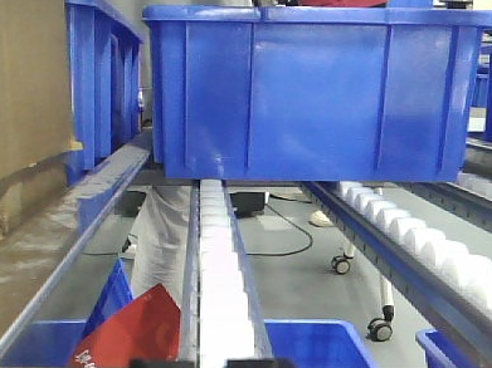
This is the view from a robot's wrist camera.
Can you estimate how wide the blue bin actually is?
17.3 cm.
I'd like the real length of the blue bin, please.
32.6 cm.
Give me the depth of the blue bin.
64.0 cm.
